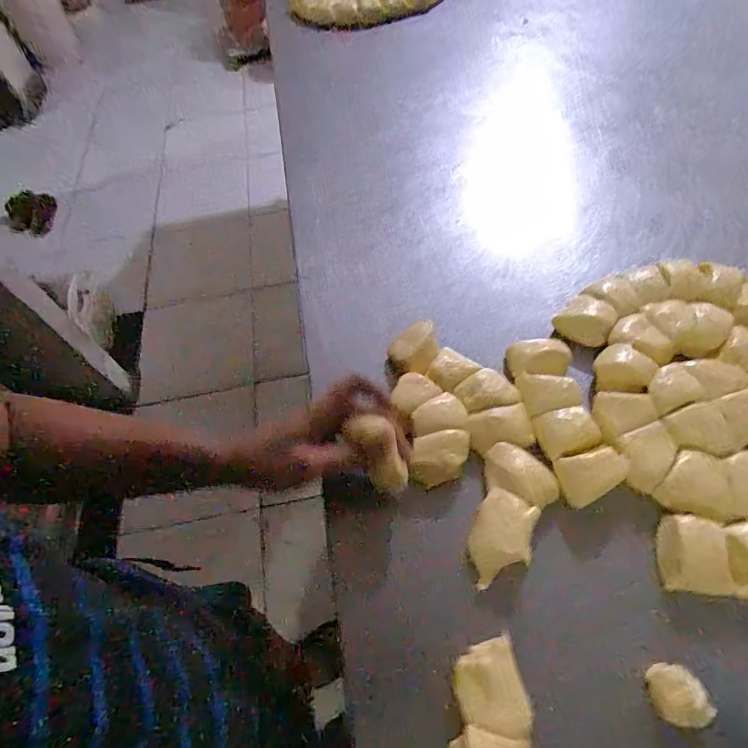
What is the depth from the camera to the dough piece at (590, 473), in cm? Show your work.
Edges: (559, 487), (627, 464)
Real span across the view ≈ 5.7 cm
Span in the image = √((627 − 559)² + (487 − 464)²) = 72 px
Focal length ≈ 450 px
Distance from the camera = focal length × real span / span in the image = 450 × 5.7 / 72 = 35.6 cm
